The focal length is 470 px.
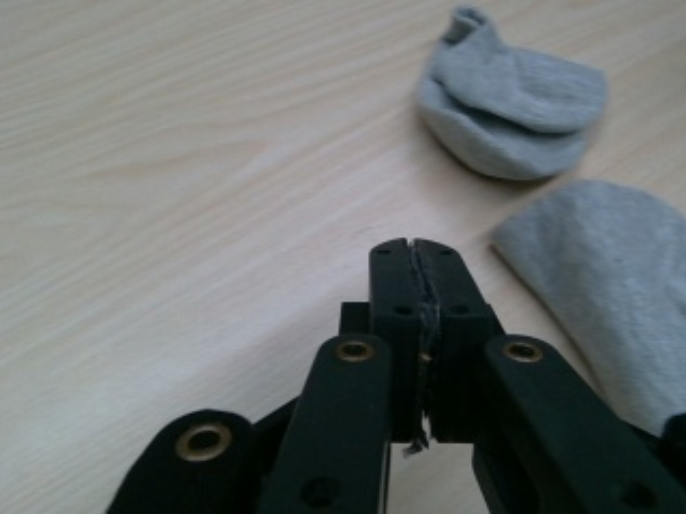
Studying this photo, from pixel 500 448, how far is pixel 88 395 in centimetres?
12.0

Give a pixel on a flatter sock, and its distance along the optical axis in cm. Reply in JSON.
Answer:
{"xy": [648, 290], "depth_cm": 15.4}

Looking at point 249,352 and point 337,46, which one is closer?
point 249,352

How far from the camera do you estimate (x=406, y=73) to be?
22.0cm

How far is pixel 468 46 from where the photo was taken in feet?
0.666

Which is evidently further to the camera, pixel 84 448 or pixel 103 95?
pixel 103 95

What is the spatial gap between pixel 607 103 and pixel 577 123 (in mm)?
39

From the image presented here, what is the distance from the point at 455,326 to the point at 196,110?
16.9 centimetres

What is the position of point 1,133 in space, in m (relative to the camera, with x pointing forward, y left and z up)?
(0.195, 0.137, 0.050)

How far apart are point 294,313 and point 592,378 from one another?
0.323 ft

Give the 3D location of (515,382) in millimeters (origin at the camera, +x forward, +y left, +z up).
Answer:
(63, -24, -18)

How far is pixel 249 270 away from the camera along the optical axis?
16.2 centimetres

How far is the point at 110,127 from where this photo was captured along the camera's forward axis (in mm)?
198

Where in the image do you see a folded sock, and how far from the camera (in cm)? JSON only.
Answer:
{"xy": [511, 110], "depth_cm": 18.5}

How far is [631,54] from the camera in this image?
9.21 inches

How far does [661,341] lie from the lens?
143 millimetres

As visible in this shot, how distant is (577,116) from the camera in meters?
0.191

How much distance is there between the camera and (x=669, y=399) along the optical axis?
134 mm

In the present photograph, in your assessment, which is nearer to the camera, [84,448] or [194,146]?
[84,448]
